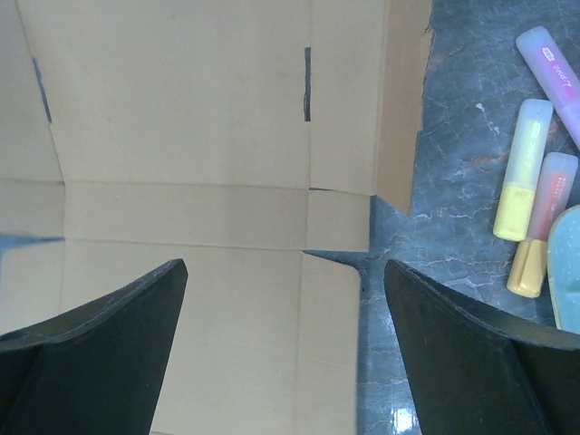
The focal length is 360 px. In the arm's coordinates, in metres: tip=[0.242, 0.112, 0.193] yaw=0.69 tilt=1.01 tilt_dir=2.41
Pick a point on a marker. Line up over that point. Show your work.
Marker: at (528, 144)
Where the gripper would land: (330, 264)
Error right in the image ≈ 0.164 m
Error up in the image ≈ 0.094 m
Image right, in the arm's axes = (cos(yaw), sin(yaw)) = (cos(0.69), sin(0.69)) = (0.771, 0.637)
Image up, in the arm's axes = (-sin(yaw), cos(yaw)) = (-0.637, 0.771)
Move = error right · image right + error up · image up = 0.164 · (0.771, 0.637) + 0.094 · (-0.637, 0.771) = (0.067, 0.177) m
Goal = tip + move = (0.242, 0.112) + (0.067, 0.177) = (0.309, 0.289) m
Distance to move = √(0.067² + 0.177²) = 0.189 m
Lined up before the move (within 0.02 m)? 0.189 ≥ 0.02, so no
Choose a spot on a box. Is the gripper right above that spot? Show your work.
Box: at (224, 136)
Where the gripper would land: (330, 264)
Error right in the image ≈ -0.102 m
Error up in the image ≈ 0.127 m
Image right, in the arm's axes = (cos(yaw), sin(yaw)) = (cos(0.69), sin(0.69)) = (0.771, 0.637)
Image up, in the arm's axes = (-sin(yaw), cos(yaw)) = (-0.637, 0.771)
Move = error right · image right + error up · image up = -0.102 · (0.771, 0.637) + 0.127 · (-0.637, 0.771) = (-0.160, 0.033) m
Goal = tip + move = (0.242, 0.112) + (-0.160, 0.033) = (0.082, 0.145) m
Distance to move = √((-0.160)² + 0.033²) = 0.163 m
Lined up (within 0.02 m)? 0.163 ≥ 0.02, so no
